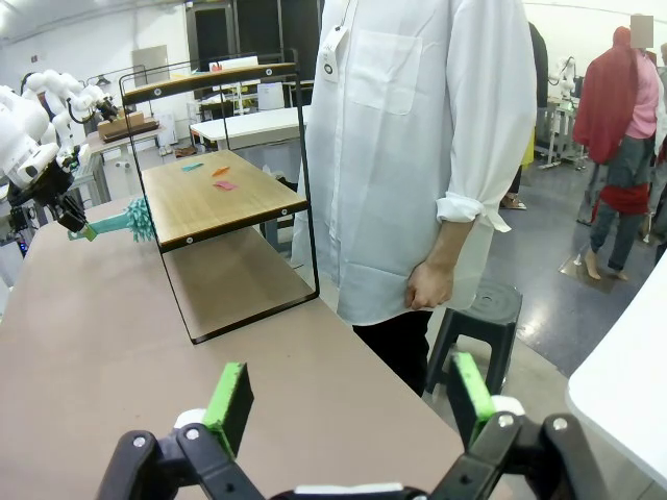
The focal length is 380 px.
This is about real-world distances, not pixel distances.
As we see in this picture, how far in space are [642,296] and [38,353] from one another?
105.6 cm

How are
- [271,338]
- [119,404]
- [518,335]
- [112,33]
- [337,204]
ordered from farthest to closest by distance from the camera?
1. [112,33]
2. [518,335]
3. [337,204]
4. [271,338]
5. [119,404]

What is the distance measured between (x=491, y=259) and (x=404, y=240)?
167.3 centimetres

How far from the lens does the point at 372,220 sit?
679 mm

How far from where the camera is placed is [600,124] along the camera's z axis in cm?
151.3

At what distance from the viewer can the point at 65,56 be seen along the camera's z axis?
13.486ft

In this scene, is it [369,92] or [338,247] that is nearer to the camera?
[369,92]

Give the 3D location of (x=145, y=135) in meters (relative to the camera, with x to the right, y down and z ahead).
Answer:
(-1.185, -0.784, 2.080)

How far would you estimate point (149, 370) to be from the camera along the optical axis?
45.4cm

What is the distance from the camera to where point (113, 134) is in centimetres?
202.0

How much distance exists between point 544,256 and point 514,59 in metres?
1.97

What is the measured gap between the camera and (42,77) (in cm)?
159.5

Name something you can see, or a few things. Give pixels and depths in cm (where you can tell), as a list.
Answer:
- black stool (473, 314)
- shelf (218, 198): 53.3 cm

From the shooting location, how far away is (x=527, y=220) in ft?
8.40

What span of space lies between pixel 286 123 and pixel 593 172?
221.6 cm

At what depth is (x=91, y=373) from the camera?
1.450 feet

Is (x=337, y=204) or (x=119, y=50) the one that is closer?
(x=337, y=204)

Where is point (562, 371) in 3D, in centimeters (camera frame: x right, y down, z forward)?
(96.8, 47.1, 132.9)
